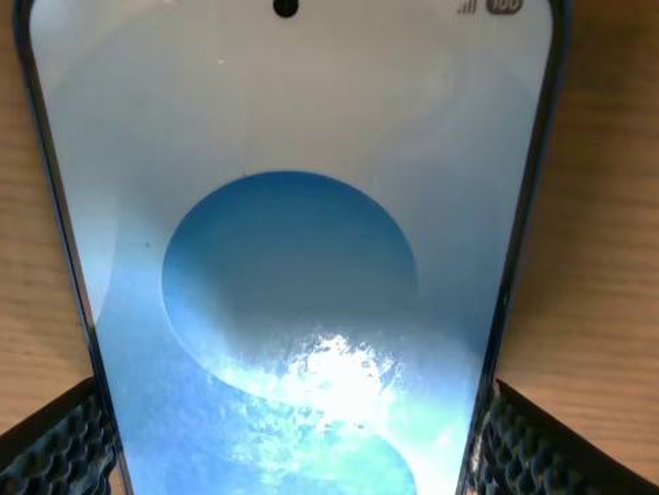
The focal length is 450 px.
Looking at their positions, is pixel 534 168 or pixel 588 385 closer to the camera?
pixel 534 168

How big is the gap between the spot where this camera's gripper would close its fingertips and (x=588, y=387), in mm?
64

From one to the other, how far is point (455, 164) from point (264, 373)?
5.1cm

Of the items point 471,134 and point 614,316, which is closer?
point 471,134

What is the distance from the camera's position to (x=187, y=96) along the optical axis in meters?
0.07

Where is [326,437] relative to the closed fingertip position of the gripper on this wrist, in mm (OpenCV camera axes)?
(7, 5, -4)

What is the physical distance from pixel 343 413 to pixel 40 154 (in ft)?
0.24

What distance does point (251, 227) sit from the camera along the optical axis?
0.07 metres

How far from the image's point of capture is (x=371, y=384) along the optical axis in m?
0.09

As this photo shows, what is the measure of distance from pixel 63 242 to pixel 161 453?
0.163 feet

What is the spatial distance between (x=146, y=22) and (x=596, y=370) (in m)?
0.11

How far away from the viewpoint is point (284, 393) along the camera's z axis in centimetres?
8.6

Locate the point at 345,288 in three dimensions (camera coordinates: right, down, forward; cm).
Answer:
(0.3, 0.7, 7.9)

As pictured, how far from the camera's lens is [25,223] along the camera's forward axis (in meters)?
0.08

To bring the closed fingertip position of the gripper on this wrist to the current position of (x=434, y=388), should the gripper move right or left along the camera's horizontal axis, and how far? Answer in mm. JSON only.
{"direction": "right", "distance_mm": 28}

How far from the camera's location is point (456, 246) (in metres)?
0.08

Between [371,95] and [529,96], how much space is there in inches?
0.95

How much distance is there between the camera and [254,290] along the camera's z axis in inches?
3.07

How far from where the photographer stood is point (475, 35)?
6.5 cm

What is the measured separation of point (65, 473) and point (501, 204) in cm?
9.2

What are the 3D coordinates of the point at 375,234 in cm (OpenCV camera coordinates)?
(0.8, -0.2, 7.6)

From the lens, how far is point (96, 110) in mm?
67

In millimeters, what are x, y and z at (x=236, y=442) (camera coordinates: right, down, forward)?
(-19, 40, 91)

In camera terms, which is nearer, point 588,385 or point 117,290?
point 117,290
